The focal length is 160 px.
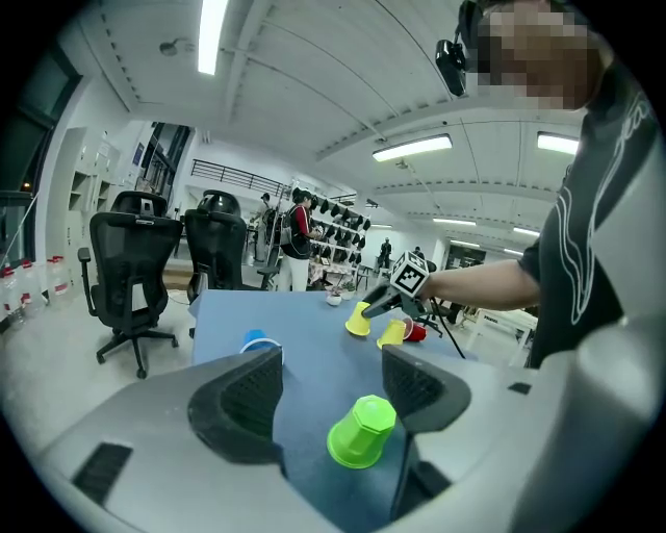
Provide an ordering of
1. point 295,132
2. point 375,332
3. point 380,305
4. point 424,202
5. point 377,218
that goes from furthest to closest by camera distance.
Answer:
1. point 377,218
2. point 424,202
3. point 295,132
4. point 375,332
5. point 380,305

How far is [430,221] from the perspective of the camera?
4321mm

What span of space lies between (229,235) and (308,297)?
57.1 centimetres

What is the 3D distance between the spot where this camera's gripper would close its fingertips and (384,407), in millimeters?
115

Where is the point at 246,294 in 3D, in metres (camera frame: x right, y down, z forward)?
(-0.319, 0.090, 0.542)

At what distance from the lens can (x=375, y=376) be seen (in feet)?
0.936

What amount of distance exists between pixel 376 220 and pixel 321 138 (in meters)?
3.320

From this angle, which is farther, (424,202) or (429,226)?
(429,226)

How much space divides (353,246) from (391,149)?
2.132 metres

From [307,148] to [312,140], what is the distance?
1.177 feet

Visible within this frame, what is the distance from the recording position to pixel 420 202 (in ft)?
12.879

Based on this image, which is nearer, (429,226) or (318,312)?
(318,312)

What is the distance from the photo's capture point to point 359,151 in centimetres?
254.6

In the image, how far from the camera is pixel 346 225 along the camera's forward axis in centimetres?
335.7

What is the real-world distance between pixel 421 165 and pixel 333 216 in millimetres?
1994

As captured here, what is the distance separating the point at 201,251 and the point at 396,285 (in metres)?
1.097

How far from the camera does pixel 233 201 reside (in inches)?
30.88

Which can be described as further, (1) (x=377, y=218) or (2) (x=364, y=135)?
(1) (x=377, y=218)

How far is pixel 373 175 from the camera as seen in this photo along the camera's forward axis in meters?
3.381

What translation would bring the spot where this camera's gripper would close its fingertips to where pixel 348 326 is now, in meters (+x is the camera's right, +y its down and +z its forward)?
(0.041, 0.112, 0.335)

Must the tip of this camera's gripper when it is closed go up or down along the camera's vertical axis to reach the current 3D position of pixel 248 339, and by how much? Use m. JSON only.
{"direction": "down", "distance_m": 0.074}

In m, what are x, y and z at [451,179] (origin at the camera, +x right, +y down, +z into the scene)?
(2.407, -1.826, 2.445)

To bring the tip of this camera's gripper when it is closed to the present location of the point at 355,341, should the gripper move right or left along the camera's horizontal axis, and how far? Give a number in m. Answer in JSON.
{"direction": "right", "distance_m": 0.058}

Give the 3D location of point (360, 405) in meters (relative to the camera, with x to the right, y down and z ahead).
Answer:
(0.032, 0.148, 0.138)

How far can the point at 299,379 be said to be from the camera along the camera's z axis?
0.796 ft

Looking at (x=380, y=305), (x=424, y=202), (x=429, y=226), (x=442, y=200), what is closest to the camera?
(x=380, y=305)

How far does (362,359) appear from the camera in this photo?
336 millimetres
